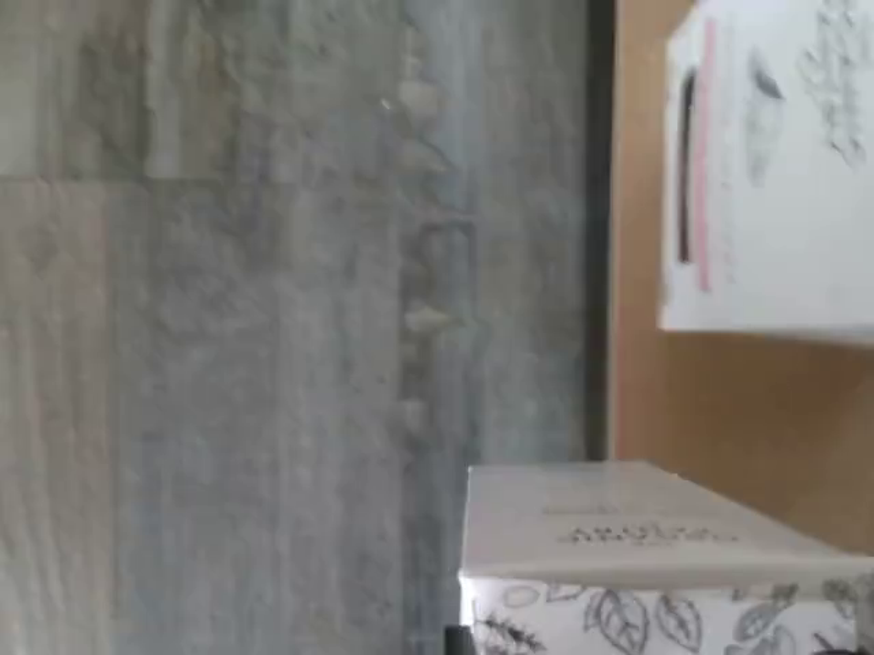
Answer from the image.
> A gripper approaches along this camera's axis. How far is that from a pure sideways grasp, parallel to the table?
88 deg.
